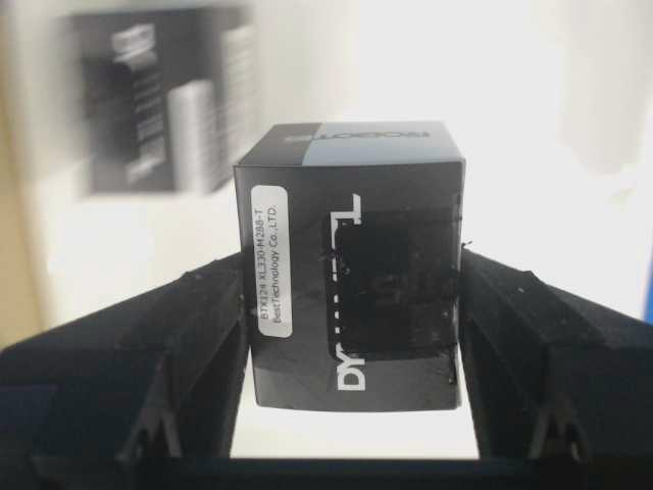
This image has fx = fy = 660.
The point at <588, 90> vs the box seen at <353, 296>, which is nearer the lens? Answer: the box seen at <353, 296>
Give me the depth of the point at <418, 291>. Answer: 13.0 cm
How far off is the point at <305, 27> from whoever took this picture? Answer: 24.3 cm
